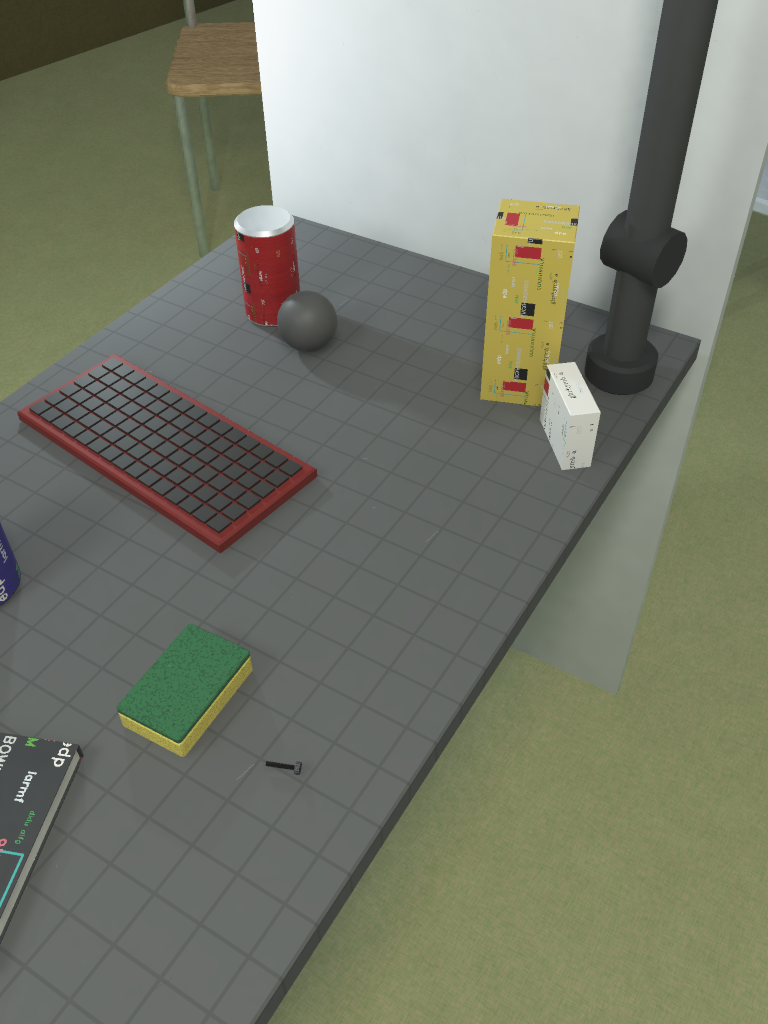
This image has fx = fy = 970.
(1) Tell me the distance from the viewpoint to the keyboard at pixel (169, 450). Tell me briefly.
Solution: I'd estimate 95cm.
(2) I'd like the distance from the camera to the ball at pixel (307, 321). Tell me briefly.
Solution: About 104cm.
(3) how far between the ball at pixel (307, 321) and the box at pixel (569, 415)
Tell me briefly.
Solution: approx 31cm
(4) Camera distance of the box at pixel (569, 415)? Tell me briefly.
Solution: 90cm from the camera.
